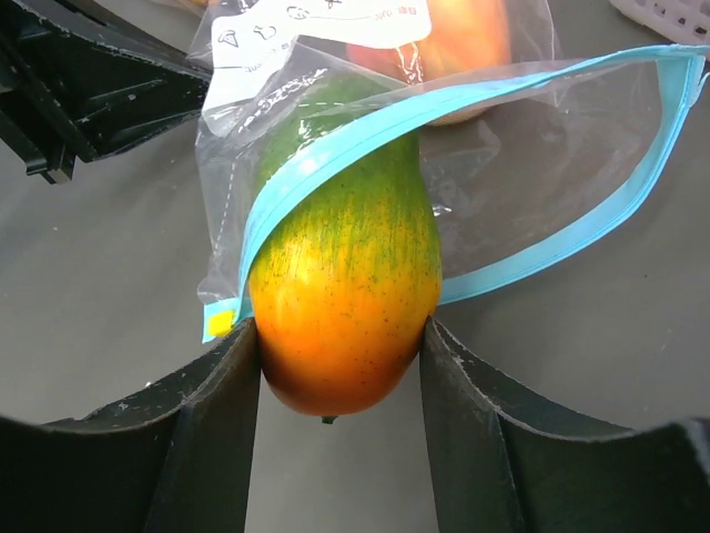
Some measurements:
the spot at (682,389) depth (from camera) - 6.3 inches
closer to viewer the spot at (321,489) vs the spot at (80,219) - The spot at (321,489)
closer to viewer the spot at (196,378) vs the spot at (312,338) - The spot at (196,378)
farther object (the spot at (326,322) | the spot at (596,124)) - The spot at (596,124)
the spot at (326,322) distance from the spot at (196,378) - 1.4 inches
